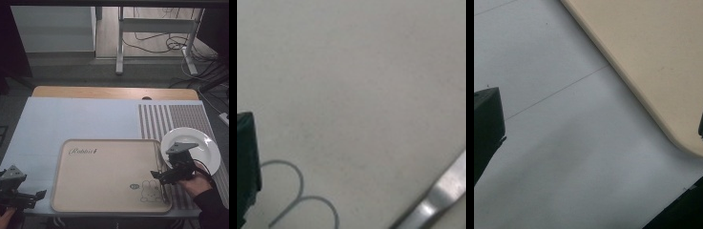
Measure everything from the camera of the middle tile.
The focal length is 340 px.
Along the viewing direction, how far away is the spot at pixel (433,203)?
0.135 metres

Along the viewing direction, how far away is the spot at pixel (453,67)?
0.157 metres

Along the viewing direction, how far away is the spot at pixel (294,41)?
0.175 metres

Along the viewing direction, how far away is the spot at pixel (286,103)?
0.162 metres

